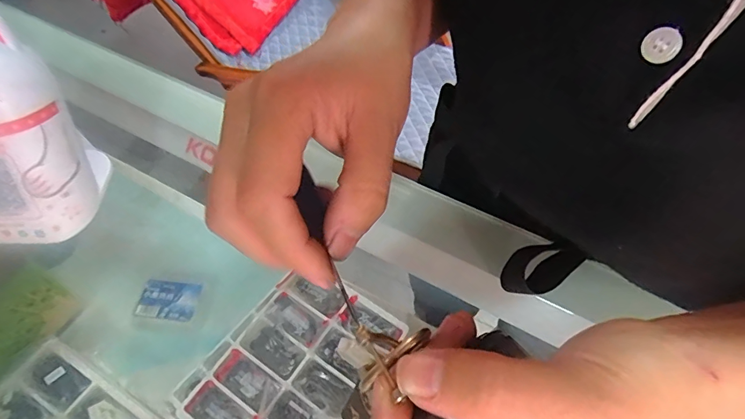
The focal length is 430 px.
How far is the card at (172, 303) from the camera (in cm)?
58.4
